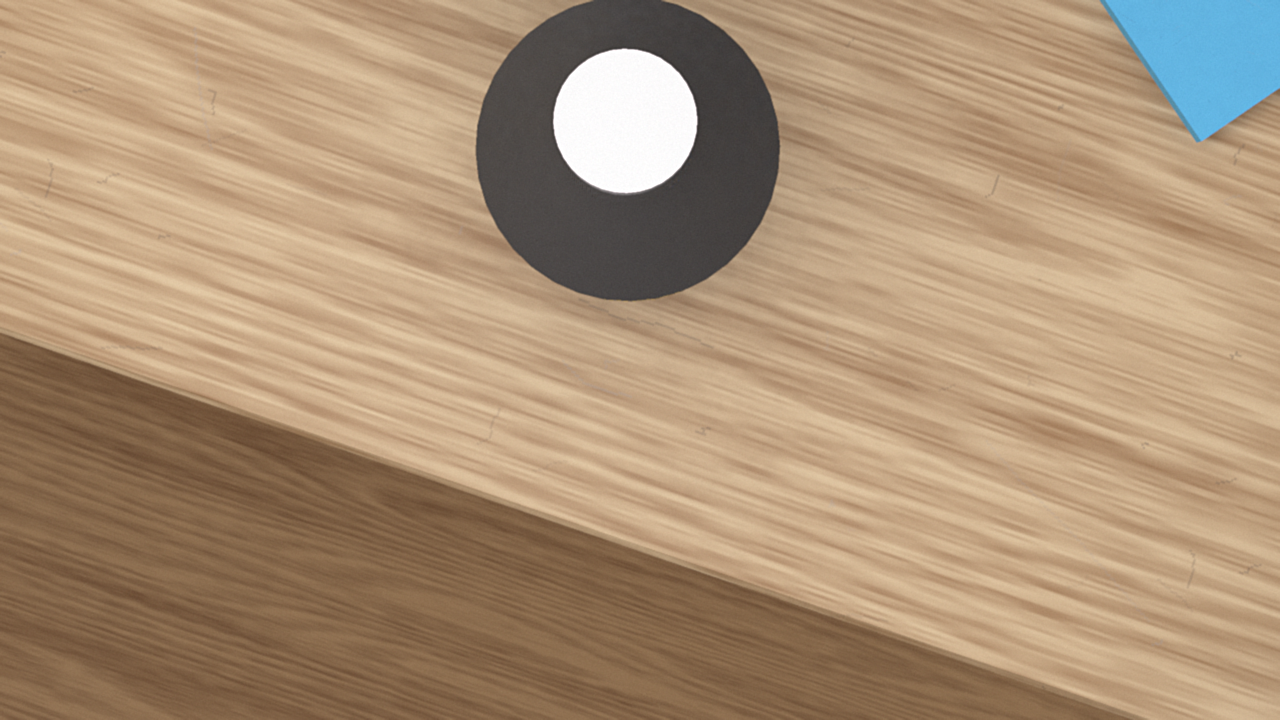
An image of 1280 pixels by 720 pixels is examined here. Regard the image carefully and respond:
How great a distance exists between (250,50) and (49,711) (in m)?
1.005

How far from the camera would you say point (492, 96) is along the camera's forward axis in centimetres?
73.4

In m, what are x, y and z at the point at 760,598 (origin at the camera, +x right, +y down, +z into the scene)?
(0.075, 0.148, 1.846)

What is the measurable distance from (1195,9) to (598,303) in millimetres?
206

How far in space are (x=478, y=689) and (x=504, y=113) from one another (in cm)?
115.6

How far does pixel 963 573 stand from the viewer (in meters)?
0.928

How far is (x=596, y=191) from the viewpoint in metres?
0.664

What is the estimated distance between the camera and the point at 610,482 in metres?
0.928

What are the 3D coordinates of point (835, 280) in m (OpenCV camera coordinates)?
(0.061, -0.025, 0.926)

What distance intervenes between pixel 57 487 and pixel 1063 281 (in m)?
1.048

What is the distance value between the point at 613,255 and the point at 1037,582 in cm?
26.7

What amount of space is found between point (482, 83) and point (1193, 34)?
220 millimetres

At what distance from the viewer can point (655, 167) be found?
62.5 cm

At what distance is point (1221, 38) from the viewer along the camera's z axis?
916 mm

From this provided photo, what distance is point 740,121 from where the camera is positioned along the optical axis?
71.6 centimetres

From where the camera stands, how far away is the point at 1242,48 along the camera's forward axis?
916mm

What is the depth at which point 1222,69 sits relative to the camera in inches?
36.06

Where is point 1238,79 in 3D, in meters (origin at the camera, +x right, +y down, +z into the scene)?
(0.185, -0.087, 0.916)
